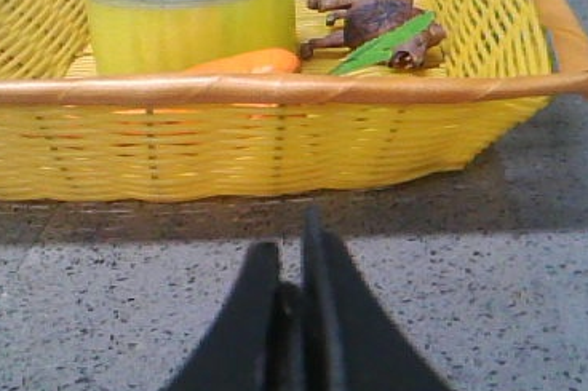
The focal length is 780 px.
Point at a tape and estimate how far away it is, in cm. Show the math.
Pixel: (192, 16)
Edge pixels: (89, 29), (293, 0)
Size in pixels = √((293 - 89)² + (29 - 0)²) = 206 px
Real size ≈ 10.3 cm
Depth = focal length × real size / size in pixels = 780 × 10.3 / 206 = 39.0 cm
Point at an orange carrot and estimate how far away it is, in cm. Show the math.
Pixel: (240, 61)
Edge pixels: (205, 63), (299, 60)
Size in pixels = √((299 - 205)² + (63 - 60)²) = 94 px
Real size ≈ 3.9 cm
Depth = focal length × real size / size in pixels = 780 × 3.9 / 94 = 32.4 cm
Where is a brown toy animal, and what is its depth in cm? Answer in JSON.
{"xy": [376, 18], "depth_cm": 41.6}
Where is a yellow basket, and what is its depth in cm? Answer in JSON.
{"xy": [192, 138], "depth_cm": 28.5}
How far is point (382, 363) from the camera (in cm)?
7.9
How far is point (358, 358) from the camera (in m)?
0.080
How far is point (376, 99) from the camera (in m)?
0.265
